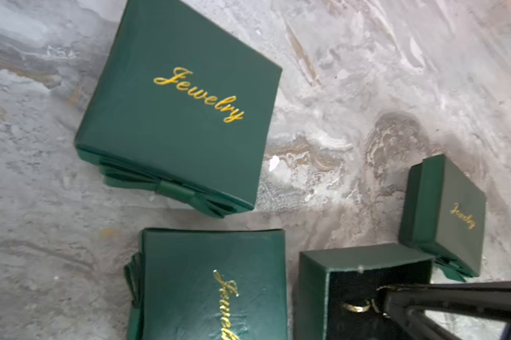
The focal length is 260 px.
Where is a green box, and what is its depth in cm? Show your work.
Position in the image: (442, 228)
Opposite edges: (437, 264), (453, 163)
Size in the image = sqrt((453 - 437)**2 + (264 - 163)**2) = 102 px
Physical size ~ 9.1 cm
Distance = focal length * physical size / size in the image = 260 * 9.1 / 102 = 23.2 cm
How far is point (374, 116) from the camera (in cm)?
25.1
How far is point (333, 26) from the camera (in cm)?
23.4
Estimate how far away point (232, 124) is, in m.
0.133
